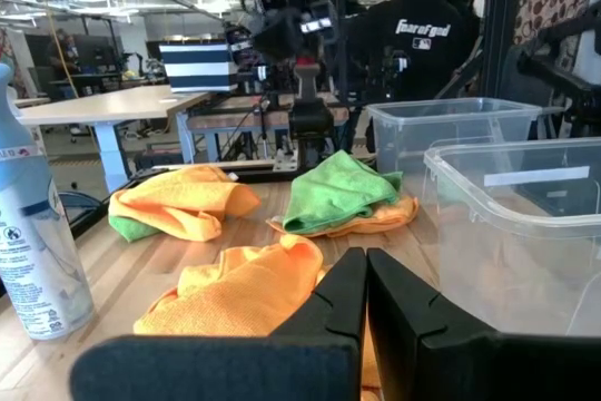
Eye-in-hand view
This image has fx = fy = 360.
Operator: From where this photo was taken, how far away is the spray can, in inches?
Robot: The depth is 11.8 inches.
Operator: How much left-right adjustment before the fingers are lined up with the spray can, in inches?
Robot: Close to 10.8 inches to the left.
